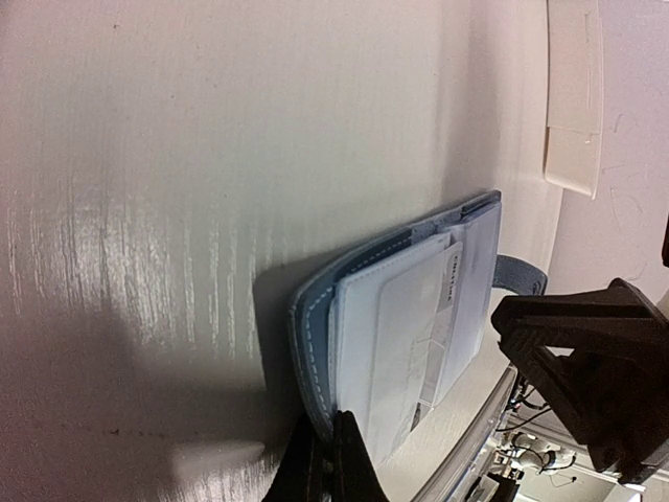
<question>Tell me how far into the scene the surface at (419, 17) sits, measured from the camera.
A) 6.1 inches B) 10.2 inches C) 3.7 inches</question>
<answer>C</answer>
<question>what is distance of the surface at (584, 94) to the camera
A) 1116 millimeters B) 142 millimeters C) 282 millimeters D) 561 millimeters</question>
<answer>C</answer>
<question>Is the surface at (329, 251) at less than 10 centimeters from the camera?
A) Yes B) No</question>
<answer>A</answer>
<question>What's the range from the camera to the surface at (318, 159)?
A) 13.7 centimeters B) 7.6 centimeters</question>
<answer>B</answer>
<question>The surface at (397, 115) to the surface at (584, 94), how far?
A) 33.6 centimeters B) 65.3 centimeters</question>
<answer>A</answer>
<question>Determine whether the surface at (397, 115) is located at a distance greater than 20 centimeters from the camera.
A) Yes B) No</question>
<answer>B</answer>
